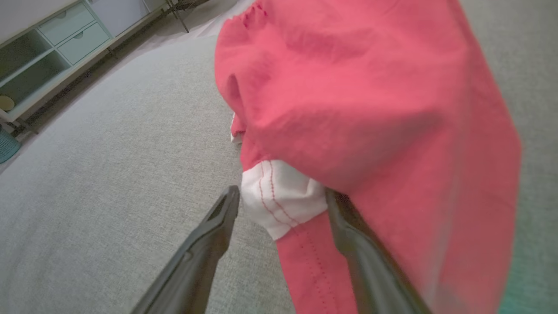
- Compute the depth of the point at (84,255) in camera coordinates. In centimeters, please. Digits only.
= 16.0
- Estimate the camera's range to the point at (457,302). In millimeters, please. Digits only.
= 79
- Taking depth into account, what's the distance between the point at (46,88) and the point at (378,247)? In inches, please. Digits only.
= 89.1
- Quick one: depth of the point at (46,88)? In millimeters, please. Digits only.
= 1441
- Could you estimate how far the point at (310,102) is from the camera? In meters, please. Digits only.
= 0.078
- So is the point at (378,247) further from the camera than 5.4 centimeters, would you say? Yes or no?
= yes
